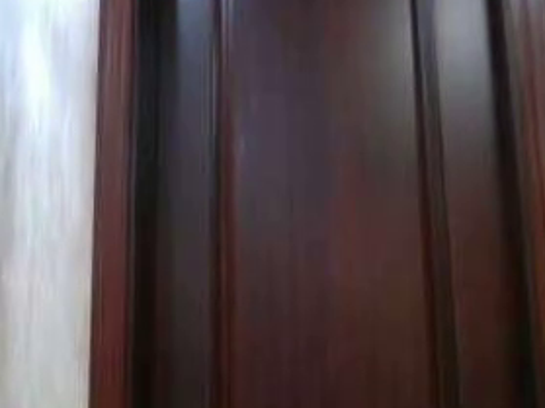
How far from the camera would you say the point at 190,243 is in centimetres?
122.7

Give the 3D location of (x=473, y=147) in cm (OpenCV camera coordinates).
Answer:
(37.1, -7.7, 119.5)

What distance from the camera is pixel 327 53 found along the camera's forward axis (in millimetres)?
1288

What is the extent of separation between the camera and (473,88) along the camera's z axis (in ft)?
4.01

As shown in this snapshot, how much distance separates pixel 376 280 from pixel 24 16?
785mm

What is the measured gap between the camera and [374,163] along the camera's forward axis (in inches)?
47.95

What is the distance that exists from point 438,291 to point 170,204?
20.53 inches

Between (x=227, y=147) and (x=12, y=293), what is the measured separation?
0.45 metres

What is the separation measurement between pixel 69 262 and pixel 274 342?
0.39m

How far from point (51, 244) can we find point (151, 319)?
208mm

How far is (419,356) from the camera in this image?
1.12 m

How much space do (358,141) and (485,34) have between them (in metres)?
0.28

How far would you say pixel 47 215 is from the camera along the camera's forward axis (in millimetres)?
1185

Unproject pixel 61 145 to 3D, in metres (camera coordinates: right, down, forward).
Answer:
(-0.398, -0.082, 1.216)

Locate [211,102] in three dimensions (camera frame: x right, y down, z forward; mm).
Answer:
(-121, -150, 1294)

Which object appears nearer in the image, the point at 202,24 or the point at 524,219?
the point at 524,219

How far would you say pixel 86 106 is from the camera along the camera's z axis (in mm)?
1219

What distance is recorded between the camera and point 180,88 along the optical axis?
4.301ft

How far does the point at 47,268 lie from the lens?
3.805ft
